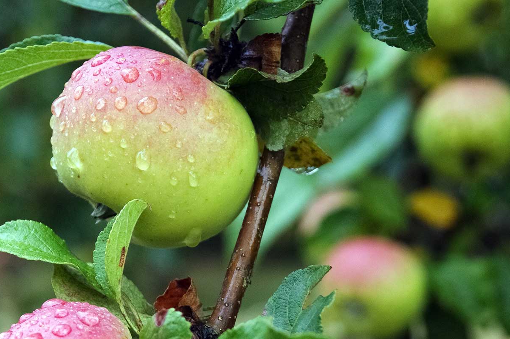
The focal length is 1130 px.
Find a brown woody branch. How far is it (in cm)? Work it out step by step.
Location: (260, 187)
Endpoints: (220, 331), (306, 6)
Span in the image = sqrt((306 - 220)**2 + (331 - 6)**2) = 336 px
Actual span ~ 12.4 cm
Depth = focal length * actual span / span in the image = 1130 * 12.4 / 336 = 41.7 cm
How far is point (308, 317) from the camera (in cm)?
37.7
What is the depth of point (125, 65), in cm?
39.5
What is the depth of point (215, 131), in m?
0.392
